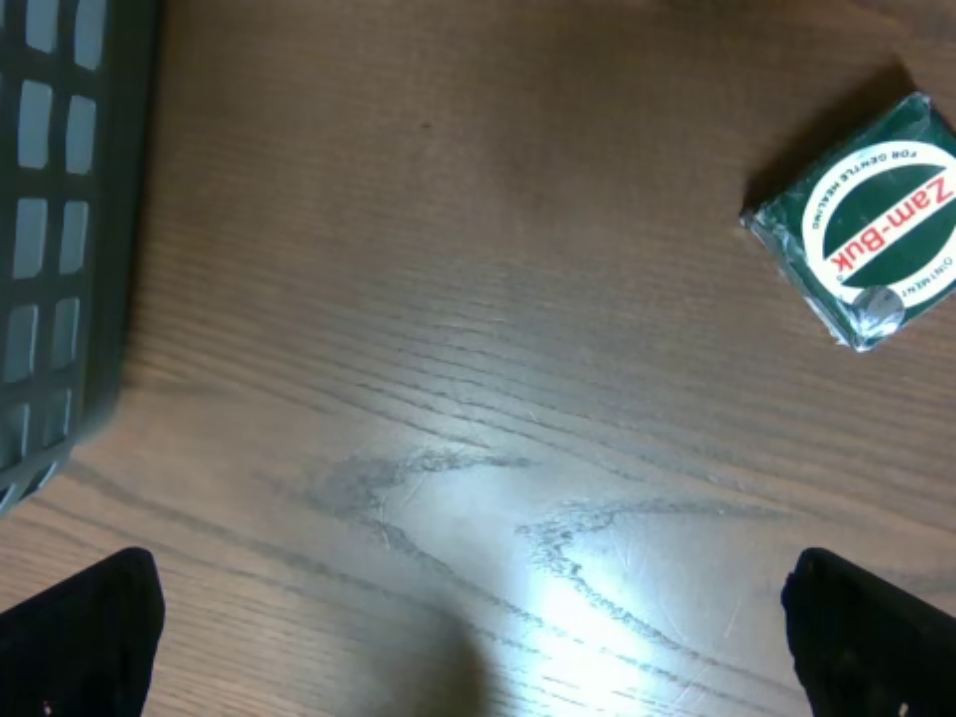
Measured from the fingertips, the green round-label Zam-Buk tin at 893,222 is 203 mm away.
